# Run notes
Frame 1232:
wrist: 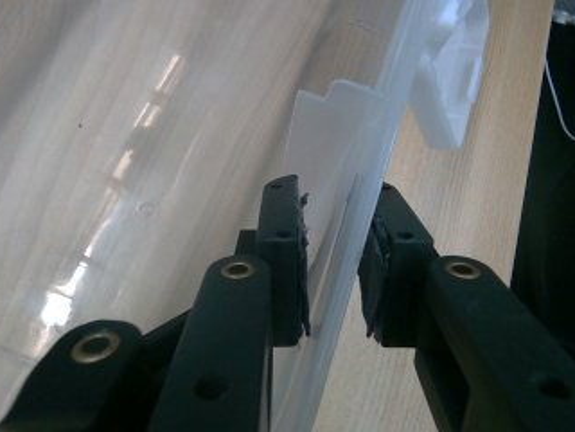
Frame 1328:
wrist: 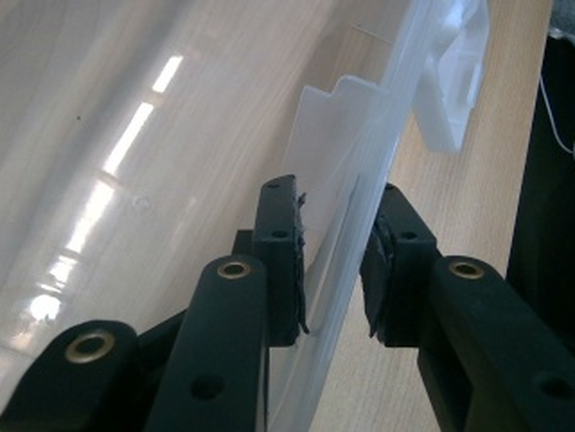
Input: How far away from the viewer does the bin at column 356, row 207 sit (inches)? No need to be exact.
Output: About 3 in
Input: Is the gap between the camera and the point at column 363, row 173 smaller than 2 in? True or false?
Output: False
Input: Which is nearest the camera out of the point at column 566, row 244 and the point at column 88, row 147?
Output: The point at column 88, row 147
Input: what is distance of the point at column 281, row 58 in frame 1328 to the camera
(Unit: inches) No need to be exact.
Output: About 8 in
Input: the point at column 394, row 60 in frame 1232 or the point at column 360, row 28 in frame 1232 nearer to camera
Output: The point at column 394, row 60 in frame 1232
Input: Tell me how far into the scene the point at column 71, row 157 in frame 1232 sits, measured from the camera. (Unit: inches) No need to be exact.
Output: About 7 in
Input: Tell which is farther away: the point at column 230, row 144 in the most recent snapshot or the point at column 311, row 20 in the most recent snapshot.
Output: The point at column 311, row 20 in the most recent snapshot
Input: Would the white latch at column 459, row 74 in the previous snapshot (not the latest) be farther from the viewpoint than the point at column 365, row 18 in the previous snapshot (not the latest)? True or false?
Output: False
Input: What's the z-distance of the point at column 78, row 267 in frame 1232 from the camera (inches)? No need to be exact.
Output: About 6 in
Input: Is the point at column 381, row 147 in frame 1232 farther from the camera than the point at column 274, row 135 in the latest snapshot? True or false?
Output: False
